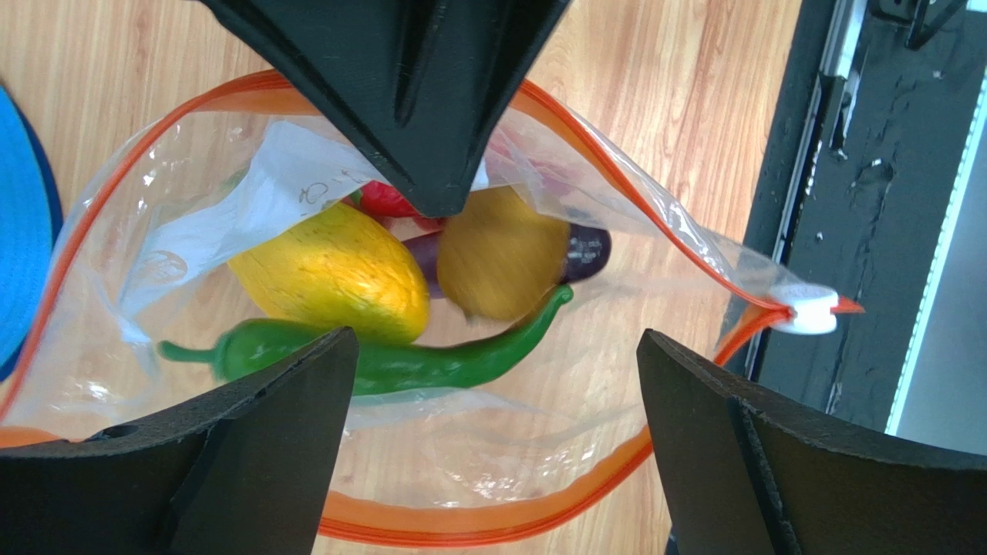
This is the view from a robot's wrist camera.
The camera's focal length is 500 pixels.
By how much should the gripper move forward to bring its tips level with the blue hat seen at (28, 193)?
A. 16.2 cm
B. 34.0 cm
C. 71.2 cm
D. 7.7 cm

A

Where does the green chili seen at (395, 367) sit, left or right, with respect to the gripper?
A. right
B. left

B

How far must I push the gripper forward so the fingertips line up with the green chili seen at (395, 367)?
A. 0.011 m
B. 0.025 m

B

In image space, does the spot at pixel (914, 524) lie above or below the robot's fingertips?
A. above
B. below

B

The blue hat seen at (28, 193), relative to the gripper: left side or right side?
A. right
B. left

B

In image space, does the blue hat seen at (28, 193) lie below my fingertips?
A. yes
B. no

B

